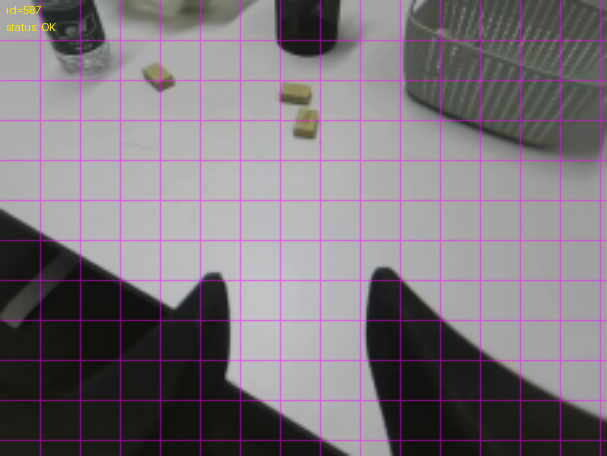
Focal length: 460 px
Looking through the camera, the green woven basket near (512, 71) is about 0.418 m away.
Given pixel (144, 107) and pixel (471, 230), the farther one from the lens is pixel (144, 107).
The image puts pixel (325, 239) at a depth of 0.401 m.
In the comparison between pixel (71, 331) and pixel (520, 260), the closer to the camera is pixel (520, 260).
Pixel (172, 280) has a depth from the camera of 0.376 m.
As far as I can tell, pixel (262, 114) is 0.498 m from the camera.
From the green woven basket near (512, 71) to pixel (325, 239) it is 0.225 m.
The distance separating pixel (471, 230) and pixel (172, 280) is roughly 0.258 m.
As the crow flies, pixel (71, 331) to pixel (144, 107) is 0.863 m.
